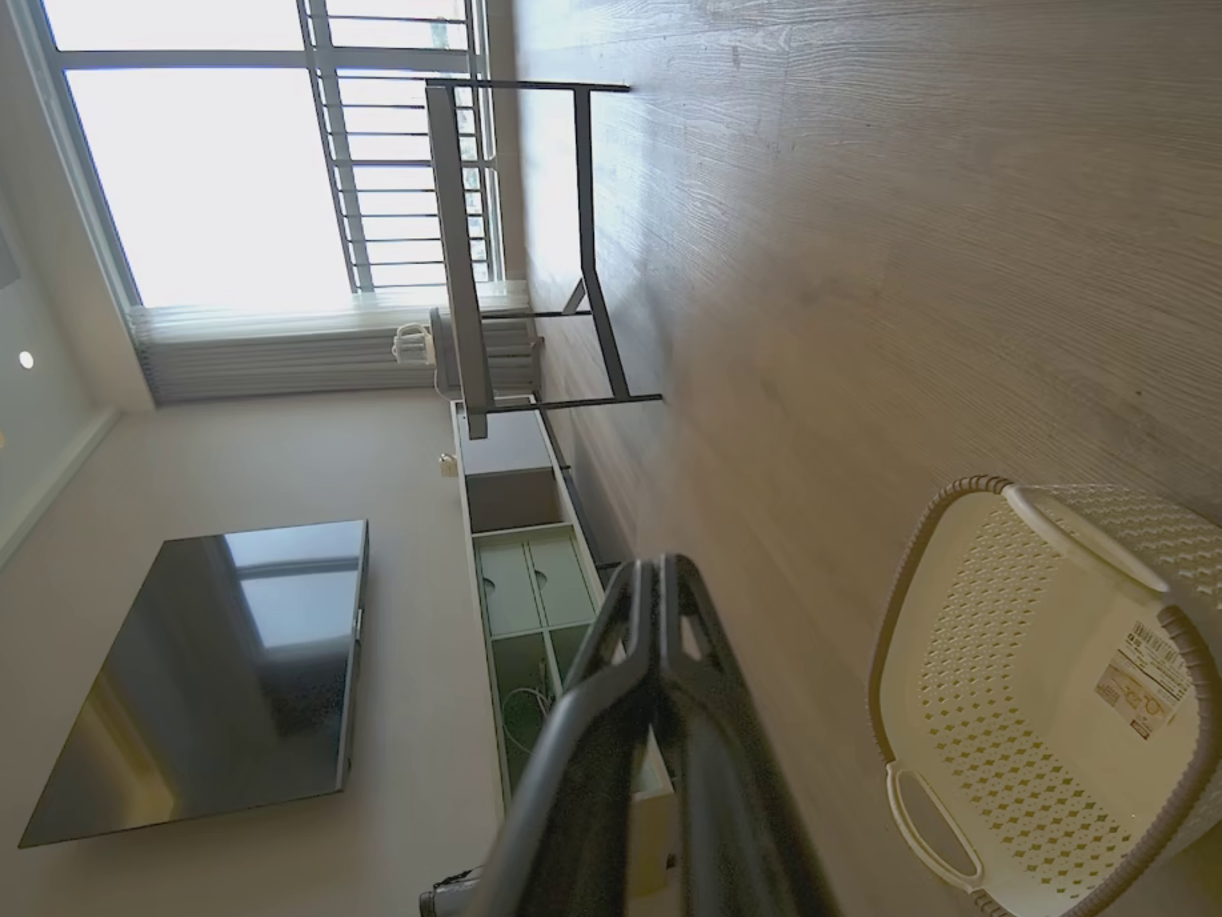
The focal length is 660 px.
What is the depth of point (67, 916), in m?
1.404
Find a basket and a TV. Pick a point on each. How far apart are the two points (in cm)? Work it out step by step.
Basket: at (1106, 655), depth ≈ 50.1 cm
TV: at (211, 725), depth ≈ 172.6 cm
Difference in the image plane ≈ 160.8 cm
Depth difference = 172.6 - 50.1 = 122.5 cm
Straight-line distance = √(difference in the image plane² + depth difference²) = √(160.8² + 122.5²) = 202.1 cm
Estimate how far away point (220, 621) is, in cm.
203.7
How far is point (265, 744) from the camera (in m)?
1.696
